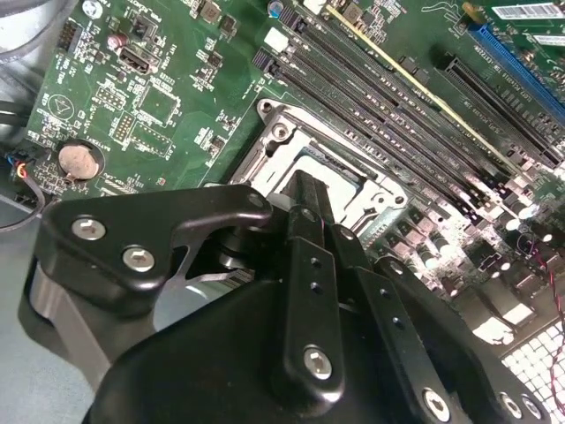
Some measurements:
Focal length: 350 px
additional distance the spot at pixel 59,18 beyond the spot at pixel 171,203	8 centimeters
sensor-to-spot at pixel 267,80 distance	17 centimeters
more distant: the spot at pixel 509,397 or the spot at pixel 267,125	the spot at pixel 267,125
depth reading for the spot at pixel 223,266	11 centimeters
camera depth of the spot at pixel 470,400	8 centimeters
